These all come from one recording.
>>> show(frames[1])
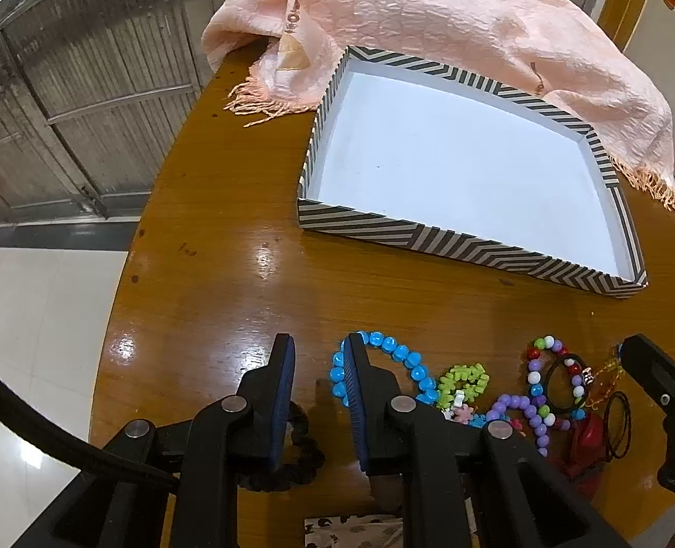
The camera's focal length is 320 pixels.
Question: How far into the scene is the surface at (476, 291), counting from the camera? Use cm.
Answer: I'd say 21.9 cm.

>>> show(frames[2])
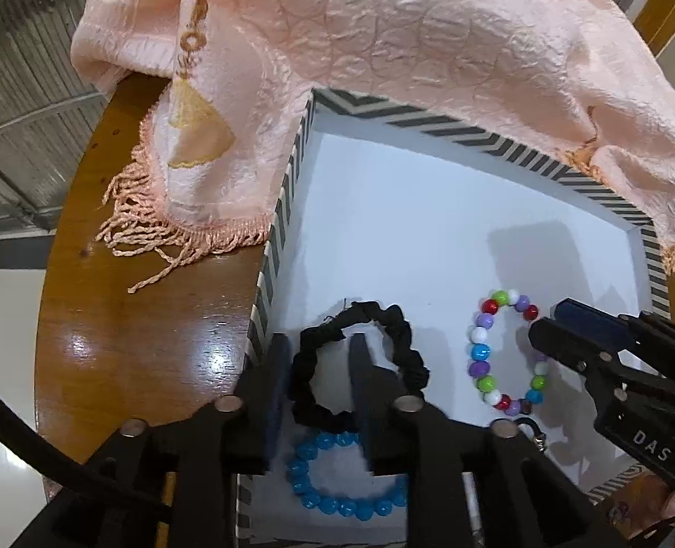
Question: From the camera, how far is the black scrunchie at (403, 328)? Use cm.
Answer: Approximately 14.5 cm.

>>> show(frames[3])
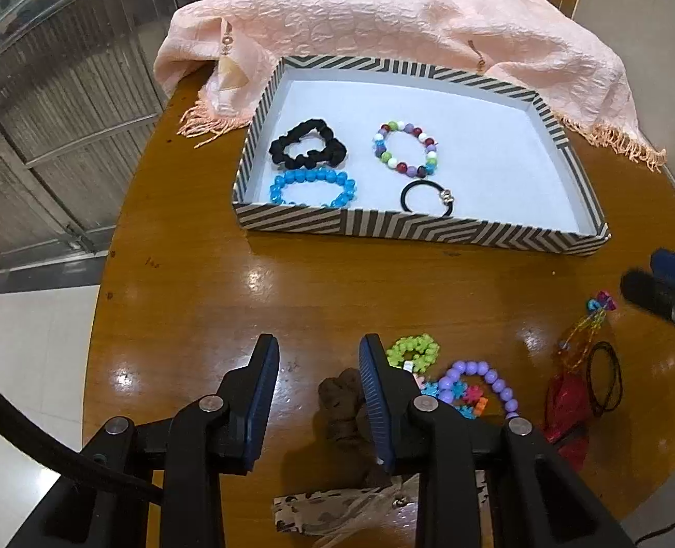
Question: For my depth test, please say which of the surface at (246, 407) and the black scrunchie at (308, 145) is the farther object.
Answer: My answer is the black scrunchie at (308, 145).

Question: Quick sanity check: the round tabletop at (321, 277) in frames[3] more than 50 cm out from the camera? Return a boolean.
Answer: False

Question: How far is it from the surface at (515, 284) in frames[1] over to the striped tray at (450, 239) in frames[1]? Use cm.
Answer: Around 7.8 cm.

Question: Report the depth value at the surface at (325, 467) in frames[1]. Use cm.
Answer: 16.5 cm or so.

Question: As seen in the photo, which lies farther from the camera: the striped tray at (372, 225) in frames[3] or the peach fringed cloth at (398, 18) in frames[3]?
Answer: The farther one is the peach fringed cloth.

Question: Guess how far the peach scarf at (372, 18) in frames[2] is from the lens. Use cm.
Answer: I'd estimate 13.5 cm.

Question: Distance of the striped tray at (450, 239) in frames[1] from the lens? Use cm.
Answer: Roughly 19.9 cm.

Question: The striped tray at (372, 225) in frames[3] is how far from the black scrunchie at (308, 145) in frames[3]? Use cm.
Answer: About 11.9 cm.

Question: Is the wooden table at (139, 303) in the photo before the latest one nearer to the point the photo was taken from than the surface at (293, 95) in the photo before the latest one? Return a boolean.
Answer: True

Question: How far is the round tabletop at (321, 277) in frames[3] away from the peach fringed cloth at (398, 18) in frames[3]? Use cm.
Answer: About 32.6 cm apart.

